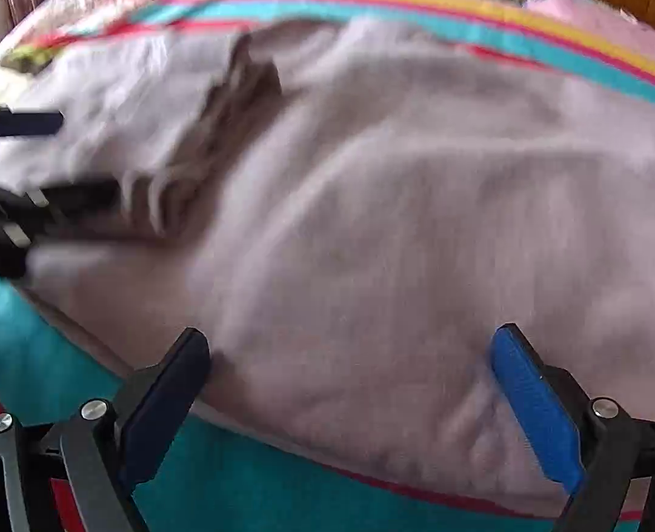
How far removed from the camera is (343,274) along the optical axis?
5.43 inches

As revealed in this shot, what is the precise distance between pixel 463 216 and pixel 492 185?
0.97 inches

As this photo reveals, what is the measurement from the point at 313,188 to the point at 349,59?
0.380ft

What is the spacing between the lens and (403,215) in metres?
0.151

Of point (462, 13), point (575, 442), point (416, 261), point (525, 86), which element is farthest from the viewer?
point (462, 13)

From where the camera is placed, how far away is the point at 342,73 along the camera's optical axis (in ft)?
0.693

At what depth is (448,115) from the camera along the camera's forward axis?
19.0 centimetres

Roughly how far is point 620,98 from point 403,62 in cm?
16.0

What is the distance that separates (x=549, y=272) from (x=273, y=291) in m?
0.108

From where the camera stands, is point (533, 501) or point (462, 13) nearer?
point (533, 501)

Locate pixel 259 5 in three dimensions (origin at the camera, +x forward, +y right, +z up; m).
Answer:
(0.364, -0.088, 0.307)

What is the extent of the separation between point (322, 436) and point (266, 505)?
0.036 meters

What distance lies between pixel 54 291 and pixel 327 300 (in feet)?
0.442

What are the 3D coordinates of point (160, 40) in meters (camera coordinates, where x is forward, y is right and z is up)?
(0.209, -0.121, 0.154)

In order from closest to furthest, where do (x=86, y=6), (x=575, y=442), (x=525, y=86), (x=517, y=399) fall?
(x=575, y=442)
(x=517, y=399)
(x=525, y=86)
(x=86, y=6)

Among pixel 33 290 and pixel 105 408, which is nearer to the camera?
pixel 105 408

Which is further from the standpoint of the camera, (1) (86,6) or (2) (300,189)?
(1) (86,6)

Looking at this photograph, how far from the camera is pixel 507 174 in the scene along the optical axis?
15.8 cm

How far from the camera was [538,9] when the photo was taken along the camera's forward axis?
0.744 m

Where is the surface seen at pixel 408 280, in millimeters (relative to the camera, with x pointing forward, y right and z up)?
(135, 30, -6)

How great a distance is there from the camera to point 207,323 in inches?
5.27

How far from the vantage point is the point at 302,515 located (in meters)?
0.109

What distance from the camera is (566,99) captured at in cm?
18.7
